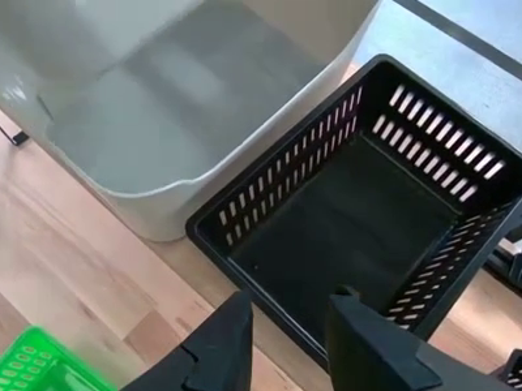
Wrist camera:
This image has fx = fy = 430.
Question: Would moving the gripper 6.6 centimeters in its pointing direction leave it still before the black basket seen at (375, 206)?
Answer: yes

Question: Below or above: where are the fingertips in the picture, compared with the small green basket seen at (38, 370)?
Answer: above

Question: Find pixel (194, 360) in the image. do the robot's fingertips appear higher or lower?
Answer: higher

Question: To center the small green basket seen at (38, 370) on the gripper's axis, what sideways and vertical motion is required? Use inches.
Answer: left by 7.4 inches and down by 6.8 inches

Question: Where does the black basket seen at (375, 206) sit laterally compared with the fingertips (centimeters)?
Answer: right by 6.5 centimeters

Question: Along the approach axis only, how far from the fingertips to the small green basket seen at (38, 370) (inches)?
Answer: 7.7 inches

